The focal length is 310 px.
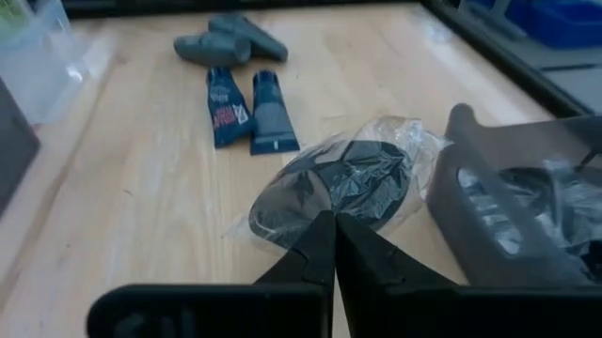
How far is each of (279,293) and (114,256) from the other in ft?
0.715

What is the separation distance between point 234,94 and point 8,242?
209 mm

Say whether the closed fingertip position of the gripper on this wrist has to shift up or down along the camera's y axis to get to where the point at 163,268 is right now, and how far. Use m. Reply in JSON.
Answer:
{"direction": "down", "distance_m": 0.047}

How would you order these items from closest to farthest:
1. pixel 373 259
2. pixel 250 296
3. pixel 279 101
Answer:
1. pixel 250 296
2. pixel 373 259
3. pixel 279 101

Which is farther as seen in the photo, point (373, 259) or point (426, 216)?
point (426, 216)

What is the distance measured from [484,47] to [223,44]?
34.5 cm

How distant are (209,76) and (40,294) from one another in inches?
9.16

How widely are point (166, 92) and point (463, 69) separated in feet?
1.199

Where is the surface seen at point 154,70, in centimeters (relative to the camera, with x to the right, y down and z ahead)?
(-18.1, -12.3, 37.3)

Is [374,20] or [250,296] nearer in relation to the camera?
[250,296]

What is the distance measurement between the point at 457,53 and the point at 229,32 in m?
0.308

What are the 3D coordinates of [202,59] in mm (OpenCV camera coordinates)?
(-121, -135, 369)

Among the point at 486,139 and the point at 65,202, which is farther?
the point at 65,202

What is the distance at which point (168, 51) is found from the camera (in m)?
0.409

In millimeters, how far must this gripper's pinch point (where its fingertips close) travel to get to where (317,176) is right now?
19

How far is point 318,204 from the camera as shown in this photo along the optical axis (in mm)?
113

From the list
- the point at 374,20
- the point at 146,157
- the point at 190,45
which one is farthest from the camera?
the point at 374,20

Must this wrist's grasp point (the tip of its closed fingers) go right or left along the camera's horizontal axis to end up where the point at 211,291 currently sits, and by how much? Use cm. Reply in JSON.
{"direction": "left", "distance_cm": 2.1}

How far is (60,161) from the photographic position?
0.266 metres

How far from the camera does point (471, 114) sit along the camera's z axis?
199mm

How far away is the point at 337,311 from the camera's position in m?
0.185

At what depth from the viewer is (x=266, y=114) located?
11.52 inches

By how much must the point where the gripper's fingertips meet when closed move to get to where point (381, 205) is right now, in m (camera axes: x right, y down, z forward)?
(0.020, -0.005, 0.007)

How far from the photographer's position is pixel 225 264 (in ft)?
0.673

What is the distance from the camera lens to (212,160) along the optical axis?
0.271 meters

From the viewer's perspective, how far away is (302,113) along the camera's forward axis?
321 millimetres

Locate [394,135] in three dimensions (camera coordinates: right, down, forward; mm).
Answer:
(39, -15, 129)
